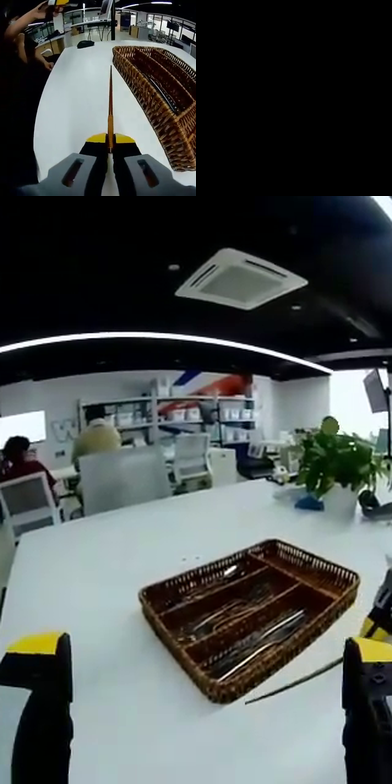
* **depth reading for the brown chopstick-like stick at column 110, row 107 (mm):** 150
* **depth excess of the spot at column 79, row 72 over the white table at column 76, row 102 (mm):** 70
* **which farther the wicker cutlery tray at column 170, row 94 vs the spot at column 100, row 54:** spot at column 100, row 54
* **the spot at column 154, row 109 camera depth (mm):** 109
* **distance from the spot at column 149, row 32 to the wicker cutlery tray at column 170, row 94 (mm):** 5821
* **depth of the spot at column 87, row 53 (mm):** 341
* **spatial distance the white table at column 76, row 102 to the brown chopstick-like stick at column 110, row 107 (mm):** 72
* **the spot at column 129, row 53 camera depth (mm):** 256
